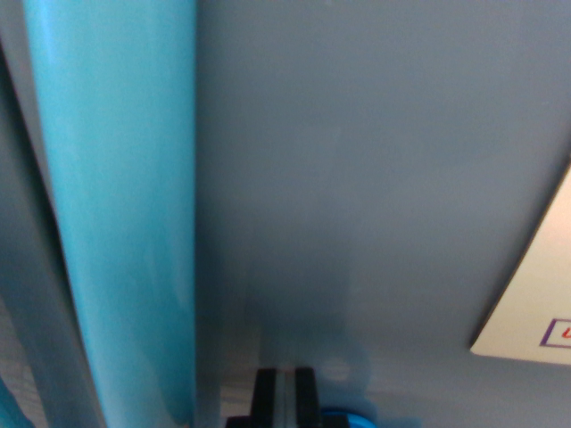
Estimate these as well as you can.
**How far does the spot at pixel <433, 256> lie from the point of view of this shot? Roughly is fine.**
0.13 m

**For this image, is the spot at pixel <369, 290> less than 0.08 m away from the camera? Write 1 for yes and 0 for no.**
0

**What's the camera depth reading for the spot at pixel <385, 175>? Roughly is fine.**
0.12 m

